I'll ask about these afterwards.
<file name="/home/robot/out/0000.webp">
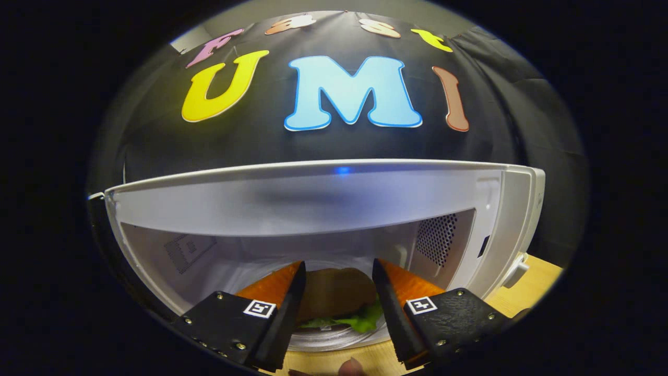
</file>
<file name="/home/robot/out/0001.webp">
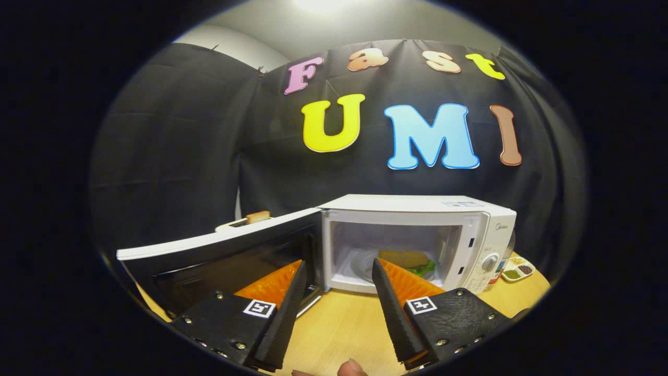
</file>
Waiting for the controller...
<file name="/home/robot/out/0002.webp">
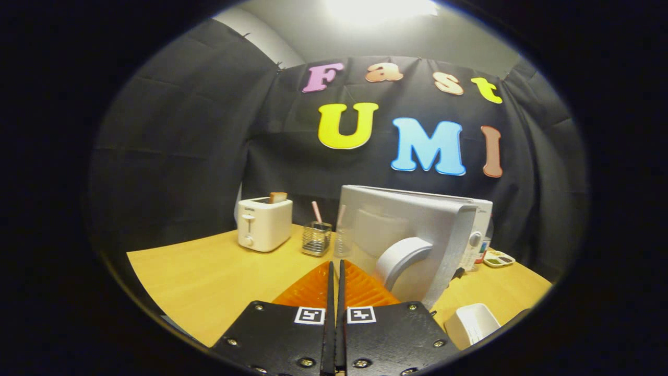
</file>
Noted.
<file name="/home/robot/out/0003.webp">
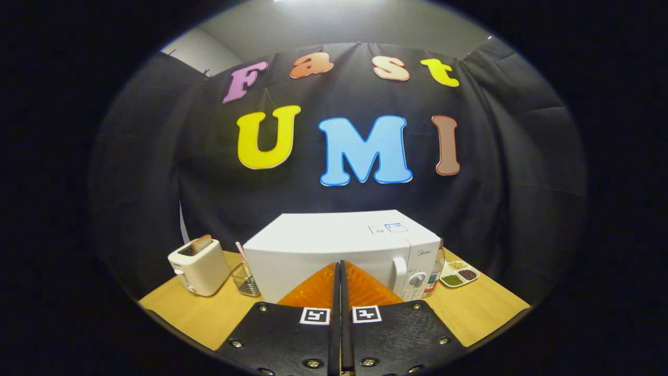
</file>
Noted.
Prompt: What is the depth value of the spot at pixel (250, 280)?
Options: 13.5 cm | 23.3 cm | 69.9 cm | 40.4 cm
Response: 40.4 cm

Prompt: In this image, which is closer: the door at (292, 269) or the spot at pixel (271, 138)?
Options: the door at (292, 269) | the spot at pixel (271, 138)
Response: the door at (292, 269)

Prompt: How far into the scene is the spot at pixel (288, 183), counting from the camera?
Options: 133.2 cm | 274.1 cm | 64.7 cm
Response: 64.7 cm

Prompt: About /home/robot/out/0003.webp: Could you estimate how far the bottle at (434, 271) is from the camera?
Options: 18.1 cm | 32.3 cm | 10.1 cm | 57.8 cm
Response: 32.3 cm

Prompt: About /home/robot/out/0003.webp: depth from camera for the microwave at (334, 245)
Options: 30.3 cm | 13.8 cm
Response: 30.3 cm

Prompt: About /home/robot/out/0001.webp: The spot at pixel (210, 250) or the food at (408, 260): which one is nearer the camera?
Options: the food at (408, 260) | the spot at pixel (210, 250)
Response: the spot at pixel (210, 250)

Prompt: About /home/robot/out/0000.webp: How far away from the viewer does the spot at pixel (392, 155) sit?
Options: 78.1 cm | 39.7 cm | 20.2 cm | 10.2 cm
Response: 39.7 cm

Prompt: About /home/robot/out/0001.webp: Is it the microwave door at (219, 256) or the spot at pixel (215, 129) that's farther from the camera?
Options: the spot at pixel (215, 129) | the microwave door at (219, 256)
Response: the spot at pixel (215, 129)

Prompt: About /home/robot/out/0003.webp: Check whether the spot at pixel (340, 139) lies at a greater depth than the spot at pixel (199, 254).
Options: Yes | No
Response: Yes

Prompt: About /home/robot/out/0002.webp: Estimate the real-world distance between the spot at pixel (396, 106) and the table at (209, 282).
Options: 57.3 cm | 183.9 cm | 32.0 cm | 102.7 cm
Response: 102.7 cm

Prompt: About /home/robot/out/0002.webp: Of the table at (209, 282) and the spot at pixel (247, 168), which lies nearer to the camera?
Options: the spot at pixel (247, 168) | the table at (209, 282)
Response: the table at (209, 282)

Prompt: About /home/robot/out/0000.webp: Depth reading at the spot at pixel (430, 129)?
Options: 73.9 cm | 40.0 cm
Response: 40.0 cm

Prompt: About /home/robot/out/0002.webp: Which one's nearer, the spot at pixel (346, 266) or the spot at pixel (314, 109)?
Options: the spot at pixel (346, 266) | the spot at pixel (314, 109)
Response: the spot at pixel (346, 266)

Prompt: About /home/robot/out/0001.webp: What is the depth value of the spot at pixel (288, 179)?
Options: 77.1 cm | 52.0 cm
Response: 77.1 cm

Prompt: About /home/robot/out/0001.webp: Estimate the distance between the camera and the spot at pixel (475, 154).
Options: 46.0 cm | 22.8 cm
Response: 46.0 cm

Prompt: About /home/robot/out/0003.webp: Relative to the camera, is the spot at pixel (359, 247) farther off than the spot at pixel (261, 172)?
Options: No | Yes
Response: No

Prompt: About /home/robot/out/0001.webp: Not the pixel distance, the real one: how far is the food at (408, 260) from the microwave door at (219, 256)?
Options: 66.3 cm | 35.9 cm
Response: 35.9 cm

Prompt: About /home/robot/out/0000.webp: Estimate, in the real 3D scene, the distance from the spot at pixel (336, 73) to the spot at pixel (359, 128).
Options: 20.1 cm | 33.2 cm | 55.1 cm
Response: 20.1 cm

